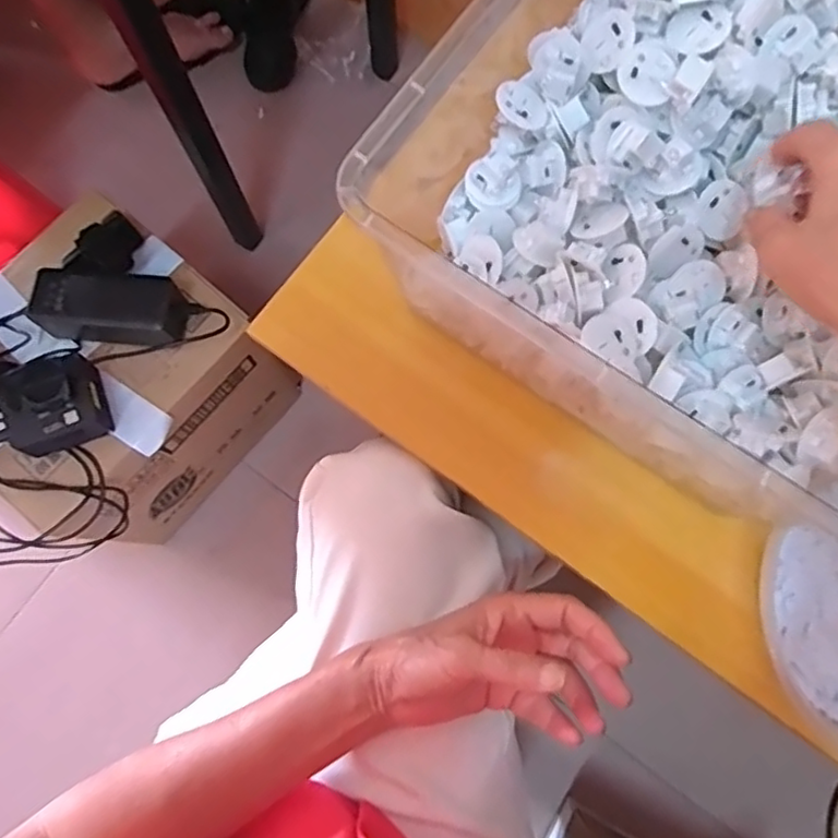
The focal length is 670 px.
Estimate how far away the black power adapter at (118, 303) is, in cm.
63.5
